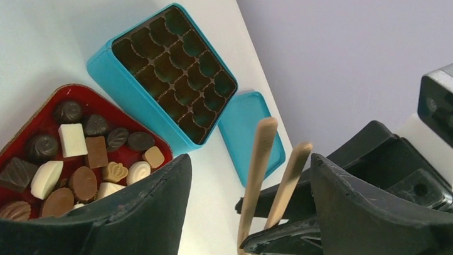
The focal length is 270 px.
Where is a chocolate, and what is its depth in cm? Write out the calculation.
Location: (14, 179)
Edge pixels: (8, 188), (20, 159)
Size in pixels = √((20 - 8)² + (188 - 159)²) = 31 px
Real size ≈ 2.7 cm
Depth = focal length × real size / size in pixels = 270 × 2.7 / 31 = 23.5 cm
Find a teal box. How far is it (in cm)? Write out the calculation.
Location: (158, 68)
Edge pixels: (126, 31), (215, 126)
Size in pixels = √((215 - 126)² + (126 - 31)²) = 130 px
Real size ≈ 18.3 cm
Depth = focal length × real size / size in pixels = 270 × 18.3 / 130 = 38.0 cm
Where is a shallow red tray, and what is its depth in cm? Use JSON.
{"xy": [41, 124], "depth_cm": 28.2}
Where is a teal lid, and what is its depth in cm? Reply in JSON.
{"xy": [246, 108], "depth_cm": 61.2}
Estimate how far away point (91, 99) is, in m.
0.32
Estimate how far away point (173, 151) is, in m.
0.40
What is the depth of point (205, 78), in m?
0.46
